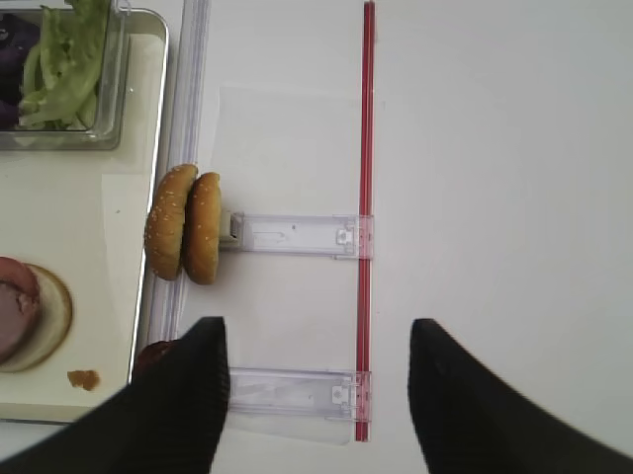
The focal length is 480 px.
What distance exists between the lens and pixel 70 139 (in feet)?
1.387

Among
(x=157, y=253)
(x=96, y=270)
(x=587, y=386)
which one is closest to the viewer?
(x=157, y=253)

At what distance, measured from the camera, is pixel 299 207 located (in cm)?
43.1

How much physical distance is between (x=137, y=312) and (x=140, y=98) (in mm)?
201

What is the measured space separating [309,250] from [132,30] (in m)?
0.272

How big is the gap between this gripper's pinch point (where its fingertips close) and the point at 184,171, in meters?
0.269

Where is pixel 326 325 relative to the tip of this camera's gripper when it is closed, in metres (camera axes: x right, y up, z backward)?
(0.007, -0.055, -0.289)

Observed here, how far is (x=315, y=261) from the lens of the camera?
420 mm

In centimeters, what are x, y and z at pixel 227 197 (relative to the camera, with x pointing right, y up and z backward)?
(-8.2, 2.2, -43.4)

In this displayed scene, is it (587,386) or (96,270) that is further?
(96,270)

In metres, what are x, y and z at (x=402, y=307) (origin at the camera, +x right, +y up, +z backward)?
(0.070, -0.073, -0.409)

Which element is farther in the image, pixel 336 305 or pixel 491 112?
pixel 491 112

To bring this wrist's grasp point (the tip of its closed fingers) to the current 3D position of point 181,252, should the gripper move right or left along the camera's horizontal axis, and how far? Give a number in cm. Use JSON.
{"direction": "left", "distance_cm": 10.3}

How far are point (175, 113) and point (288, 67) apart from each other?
0.114m

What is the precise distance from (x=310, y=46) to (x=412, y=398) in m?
0.409

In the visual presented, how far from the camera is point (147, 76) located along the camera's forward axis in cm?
46.0

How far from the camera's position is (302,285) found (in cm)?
41.6

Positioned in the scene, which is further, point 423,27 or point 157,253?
point 423,27

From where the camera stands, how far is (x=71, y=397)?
0.399m

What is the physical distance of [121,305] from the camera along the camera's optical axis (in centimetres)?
41.5

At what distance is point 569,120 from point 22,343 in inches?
19.72

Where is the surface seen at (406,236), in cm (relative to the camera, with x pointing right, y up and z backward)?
(7.7, -1.3, -42.2)

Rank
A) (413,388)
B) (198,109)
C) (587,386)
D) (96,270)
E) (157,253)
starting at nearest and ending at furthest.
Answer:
(413,388), (157,253), (587,386), (96,270), (198,109)

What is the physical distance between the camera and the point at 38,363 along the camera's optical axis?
40.2 centimetres

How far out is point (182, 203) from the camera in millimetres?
345

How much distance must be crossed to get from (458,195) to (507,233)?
0.174 ft

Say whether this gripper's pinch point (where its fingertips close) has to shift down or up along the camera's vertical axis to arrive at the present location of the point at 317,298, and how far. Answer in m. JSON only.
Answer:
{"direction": "down", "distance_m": 0.033}
